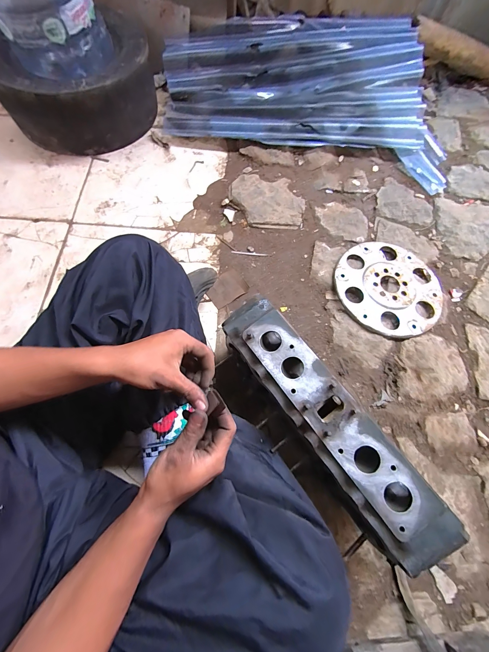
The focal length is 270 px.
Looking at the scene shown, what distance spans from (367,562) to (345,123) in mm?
1109

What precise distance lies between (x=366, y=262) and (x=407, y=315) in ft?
0.53

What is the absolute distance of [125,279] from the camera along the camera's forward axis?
419mm

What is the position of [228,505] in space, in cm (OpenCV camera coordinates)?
(-1.9, 20.6, 32.2)

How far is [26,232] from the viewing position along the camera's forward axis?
681 millimetres

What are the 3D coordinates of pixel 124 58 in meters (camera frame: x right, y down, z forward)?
(-0.323, -0.725, 0.694)

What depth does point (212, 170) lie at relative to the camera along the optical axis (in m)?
0.81

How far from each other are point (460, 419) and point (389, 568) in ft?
1.06

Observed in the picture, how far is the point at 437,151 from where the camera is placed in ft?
2.73

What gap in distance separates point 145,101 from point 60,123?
0.25m

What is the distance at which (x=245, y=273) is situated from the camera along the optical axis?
0.69 m

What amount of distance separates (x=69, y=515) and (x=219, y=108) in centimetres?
109.9

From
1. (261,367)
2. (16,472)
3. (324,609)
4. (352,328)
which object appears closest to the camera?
(324,609)

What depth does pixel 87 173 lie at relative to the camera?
30.14 inches

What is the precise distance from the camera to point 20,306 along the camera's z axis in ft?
2.01

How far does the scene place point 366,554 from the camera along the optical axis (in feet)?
1.65

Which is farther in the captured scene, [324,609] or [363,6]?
[363,6]

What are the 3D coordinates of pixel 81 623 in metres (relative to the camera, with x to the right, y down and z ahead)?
(-0.154, 0.281, 0.265)

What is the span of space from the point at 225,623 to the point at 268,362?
0.951 ft

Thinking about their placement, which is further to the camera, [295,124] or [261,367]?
[295,124]

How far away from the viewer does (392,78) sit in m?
0.80

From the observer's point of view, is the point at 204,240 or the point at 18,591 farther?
the point at 204,240

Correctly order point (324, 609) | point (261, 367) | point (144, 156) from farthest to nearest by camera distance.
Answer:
point (144, 156) > point (261, 367) > point (324, 609)
